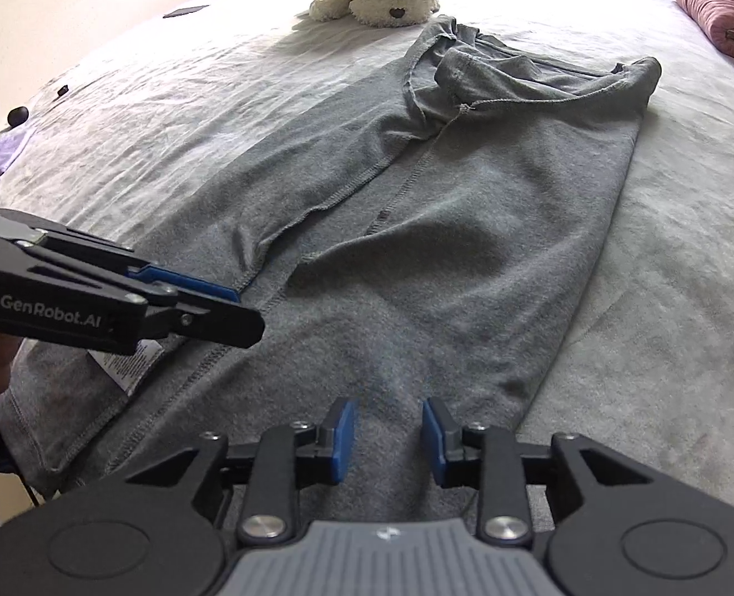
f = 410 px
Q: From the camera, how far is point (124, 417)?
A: 17.7 centimeters
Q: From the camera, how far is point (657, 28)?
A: 53.2 centimeters
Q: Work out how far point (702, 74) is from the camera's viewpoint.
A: 38.4 centimeters
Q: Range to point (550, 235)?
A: 22.0 centimeters
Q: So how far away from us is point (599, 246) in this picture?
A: 20.6 centimeters
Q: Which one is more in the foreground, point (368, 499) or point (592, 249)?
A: point (368, 499)
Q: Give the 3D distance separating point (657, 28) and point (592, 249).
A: 75.3 centimeters
